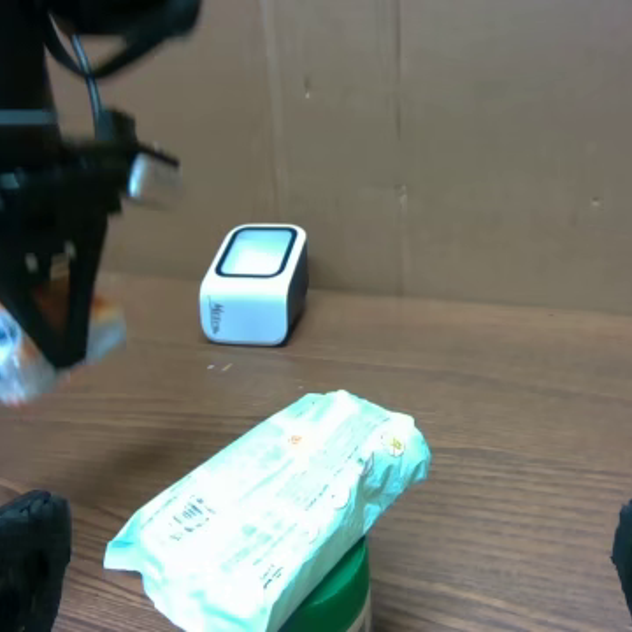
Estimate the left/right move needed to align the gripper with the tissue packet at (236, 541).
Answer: 4cm to the left.
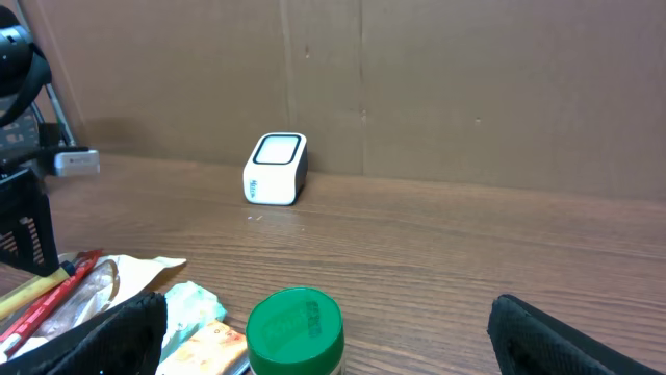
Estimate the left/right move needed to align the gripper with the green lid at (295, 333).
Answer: 2cm to the left.
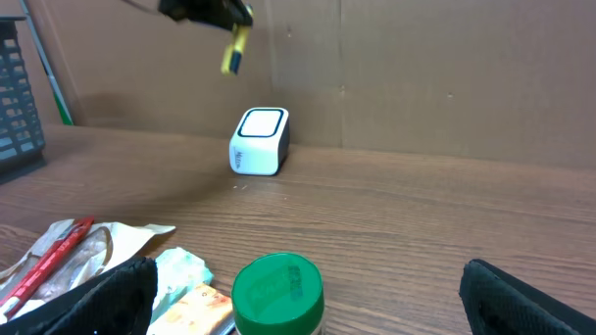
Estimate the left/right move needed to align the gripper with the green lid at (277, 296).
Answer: 2cm to the left.
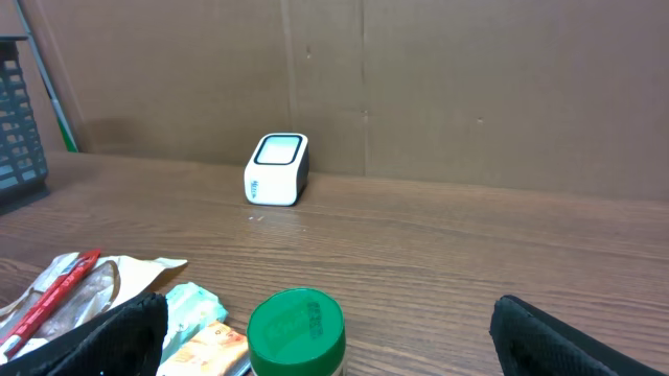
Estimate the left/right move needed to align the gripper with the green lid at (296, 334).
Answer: 2cm to the left.
